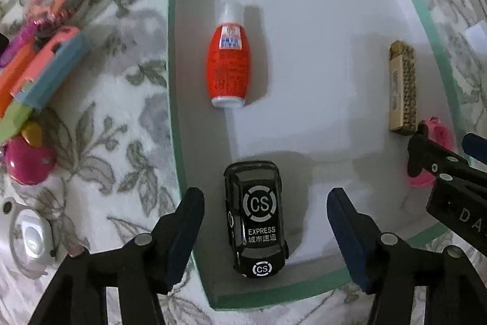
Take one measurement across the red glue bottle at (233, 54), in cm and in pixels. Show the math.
True size ≈ 2.6 cm
Opposite edges: (207, 54), (250, 54)
Apparent size = 250 − 207 = 43 px
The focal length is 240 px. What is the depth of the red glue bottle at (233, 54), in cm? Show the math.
Depth = focal length × true size / apparent size = 240 × 2.6 / 43 = 14.5 cm
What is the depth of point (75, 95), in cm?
13.8
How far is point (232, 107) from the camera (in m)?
0.155
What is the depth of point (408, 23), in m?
0.204
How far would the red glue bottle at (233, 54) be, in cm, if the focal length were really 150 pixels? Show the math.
Depth = focal length × true size / apparent size = 150 × 2.6 / 43 = 9.1 cm
